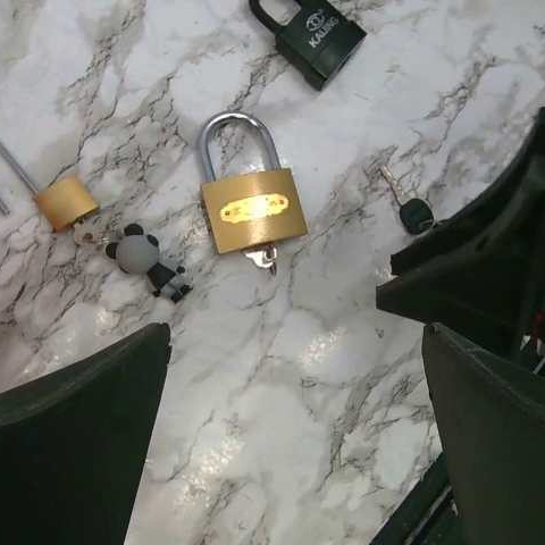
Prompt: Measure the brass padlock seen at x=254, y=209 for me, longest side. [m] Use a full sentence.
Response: At its longest, the brass padlock seen at x=254, y=209 measures roughly 0.116 metres.

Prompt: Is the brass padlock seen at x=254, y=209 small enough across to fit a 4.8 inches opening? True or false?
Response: true

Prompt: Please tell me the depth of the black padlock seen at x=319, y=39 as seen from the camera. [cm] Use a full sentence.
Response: The camera is separated from the black padlock seen at x=319, y=39 by 32.6 centimetres.

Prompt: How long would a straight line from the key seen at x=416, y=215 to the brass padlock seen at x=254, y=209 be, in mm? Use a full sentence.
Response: Taking depth into account, the key seen at x=416, y=215 and the brass padlock seen at x=254, y=209 are 136 millimetres apart.

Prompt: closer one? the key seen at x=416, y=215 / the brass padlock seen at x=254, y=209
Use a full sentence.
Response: In the comparison between the key seen at x=416, y=215 and the brass padlock seen at x=254, y=209, the closer to the camera is the brass padlock.

